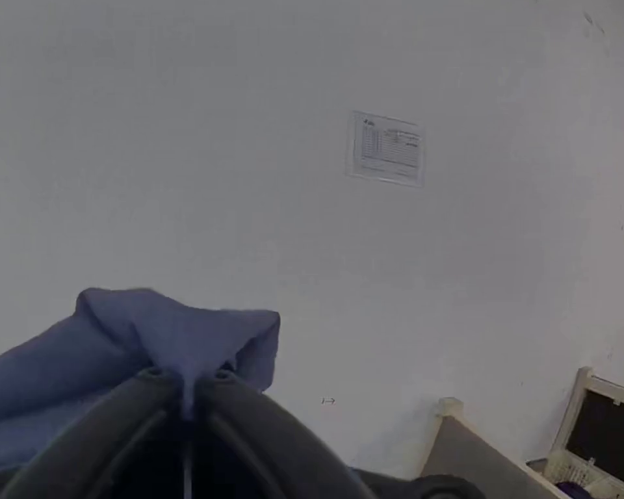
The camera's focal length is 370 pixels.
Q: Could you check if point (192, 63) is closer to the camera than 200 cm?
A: yes
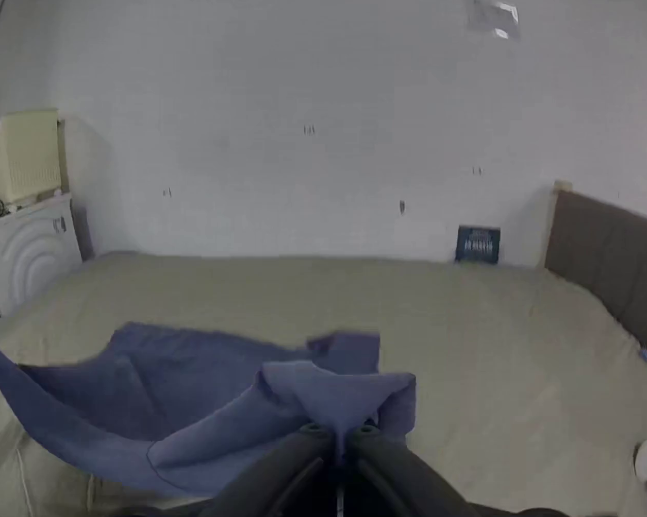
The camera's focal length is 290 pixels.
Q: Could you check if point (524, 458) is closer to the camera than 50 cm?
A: yes
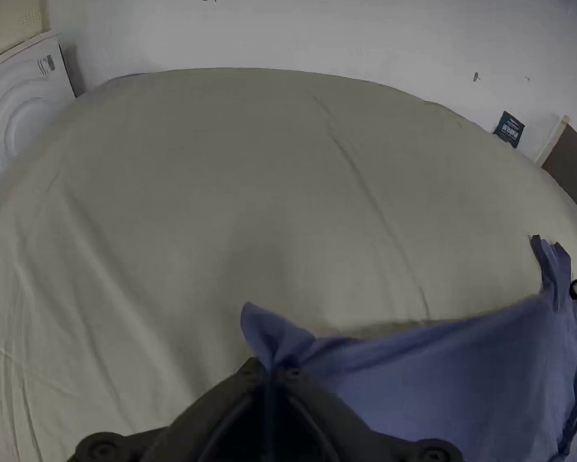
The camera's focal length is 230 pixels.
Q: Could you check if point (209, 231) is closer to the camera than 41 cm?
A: yes
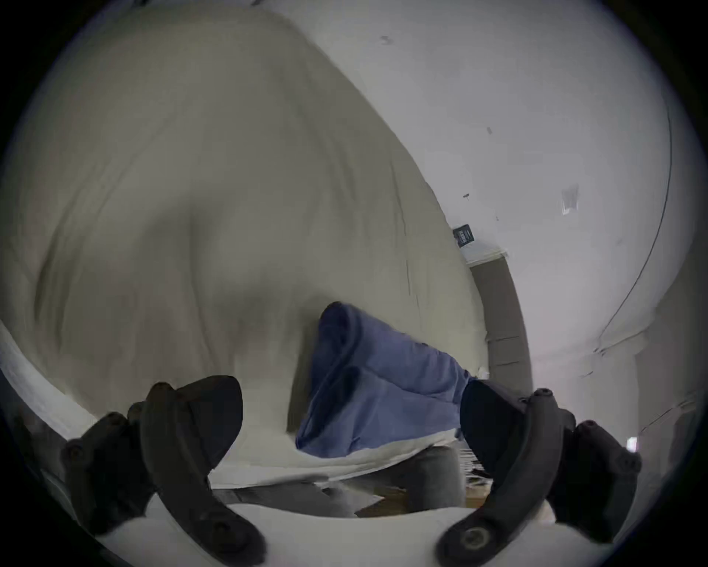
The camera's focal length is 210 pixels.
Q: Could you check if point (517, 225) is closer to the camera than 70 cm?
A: no
